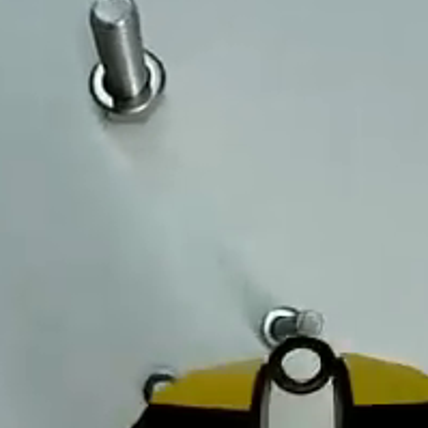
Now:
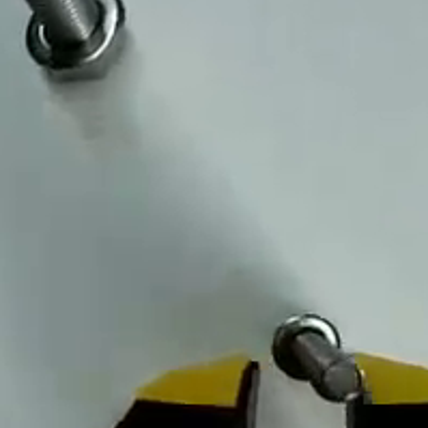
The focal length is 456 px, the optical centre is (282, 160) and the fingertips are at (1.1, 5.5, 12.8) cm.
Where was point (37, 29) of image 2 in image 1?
[96, 77]
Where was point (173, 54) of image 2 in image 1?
[199, 103]
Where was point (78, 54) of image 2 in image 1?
[128, 105]
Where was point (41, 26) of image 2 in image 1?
[100, 76]
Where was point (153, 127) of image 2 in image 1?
[180, 164]
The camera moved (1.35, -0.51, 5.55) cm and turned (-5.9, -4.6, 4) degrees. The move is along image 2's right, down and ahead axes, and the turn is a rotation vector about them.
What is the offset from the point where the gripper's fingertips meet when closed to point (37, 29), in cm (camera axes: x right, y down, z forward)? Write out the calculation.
Match in image 1: (96, 77)
Lens distortion: too large to triangulate
Depth by eye ≈ 13.7 cm
Right of the camera ≈ -8.5 cm
Down from the camera ≈ -4.6 cm
Offset = (right, down, depth) - fingertips = (-8.5, -4.6, 13.7) - (1.1, 5.5, 12.8) = (-9.6, -10.1, 0.9) cm
Is that point where the fingertips would close? no
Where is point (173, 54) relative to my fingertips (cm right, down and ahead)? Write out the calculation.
Match in image 1: (199, 103)
Lens distortion: small
With the camera's turn undone = (199, 103) rotated by (5.9, 4.6, -4) degrees = (230, 60)
Shift in x = 230 - 173 = 57 px
Pixels from centre = 230 - 282 = -52 px
Depth = (focal length × move right - pixels from centre × move ahead) / shift = (456 × 1.35 - (-52) × 5.55) / 57 = (615.6 - (-288.6)) / 57 = 904.2 / 57 = 15.9 cm
Right of the camera ≈ -4.0 cm
Down from the camera ≈ -3.8 cm
Offset = (right, down, depth) - fingertips = (-4.0, -3.8, 15.9) - (1.1, 5.5, 12.8) = (-5.1, -9.3, 3.1) cm
Is that point where the fingertips would close? no
